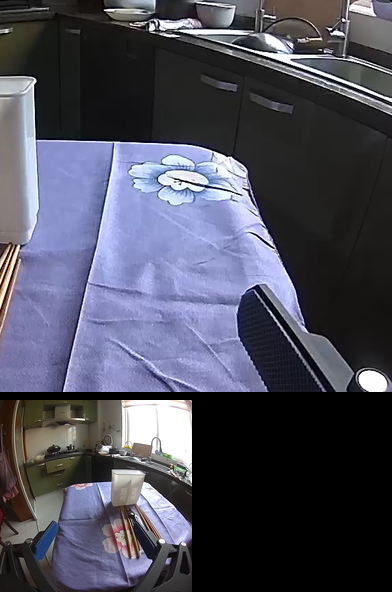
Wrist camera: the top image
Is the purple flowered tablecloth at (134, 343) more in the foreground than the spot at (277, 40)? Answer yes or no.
yes
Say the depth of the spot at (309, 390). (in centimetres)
Approximately 8.4 centimetres.
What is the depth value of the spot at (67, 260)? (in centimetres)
Depth: 38.5 centimetres.
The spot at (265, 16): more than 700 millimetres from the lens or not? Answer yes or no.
yes
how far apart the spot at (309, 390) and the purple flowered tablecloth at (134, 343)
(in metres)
The distance is about 0.248 metres.
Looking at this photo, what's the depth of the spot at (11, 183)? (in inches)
The spot at (11, 183) sits about 14.0 inches away.
